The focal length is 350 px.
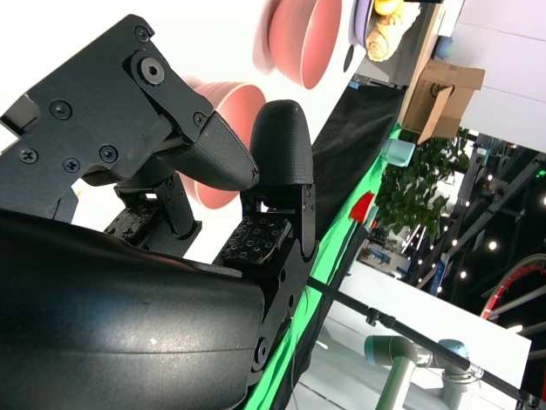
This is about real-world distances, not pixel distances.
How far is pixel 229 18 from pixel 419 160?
12.220 feet

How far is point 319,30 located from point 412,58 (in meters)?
1.64

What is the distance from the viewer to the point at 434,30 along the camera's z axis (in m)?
1.71

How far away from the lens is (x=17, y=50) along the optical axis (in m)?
0.17

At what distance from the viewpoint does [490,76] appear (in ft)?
6.74

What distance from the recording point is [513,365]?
6.022ft

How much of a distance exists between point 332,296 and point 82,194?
808mm

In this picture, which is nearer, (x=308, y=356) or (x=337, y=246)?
(x=337, y=246)

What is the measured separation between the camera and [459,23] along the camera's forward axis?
6.121ft

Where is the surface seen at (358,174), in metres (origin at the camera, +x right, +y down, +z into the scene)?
(0.244, -0.089, 0.991)

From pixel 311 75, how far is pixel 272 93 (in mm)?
59

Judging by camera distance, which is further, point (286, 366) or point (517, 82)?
point (517, 82)

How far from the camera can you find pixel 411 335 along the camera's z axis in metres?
0.88

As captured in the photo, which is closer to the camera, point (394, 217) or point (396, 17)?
point (396, 17)

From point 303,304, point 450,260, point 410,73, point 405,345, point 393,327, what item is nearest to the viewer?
point 393,327

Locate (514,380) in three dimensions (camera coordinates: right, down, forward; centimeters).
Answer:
(128.1, 93.5, 180.4)

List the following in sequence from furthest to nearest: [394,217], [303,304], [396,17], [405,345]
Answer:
[394,217] → [405,345] → [303,304] → [396,17]

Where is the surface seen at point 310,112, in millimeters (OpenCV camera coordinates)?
(70, -175, 656)

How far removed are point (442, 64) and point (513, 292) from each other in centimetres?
325.4

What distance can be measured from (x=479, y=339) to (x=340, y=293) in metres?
1.47

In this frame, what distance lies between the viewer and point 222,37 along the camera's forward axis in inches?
12.76

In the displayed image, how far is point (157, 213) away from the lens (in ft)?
0.42

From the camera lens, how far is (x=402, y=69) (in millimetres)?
1907
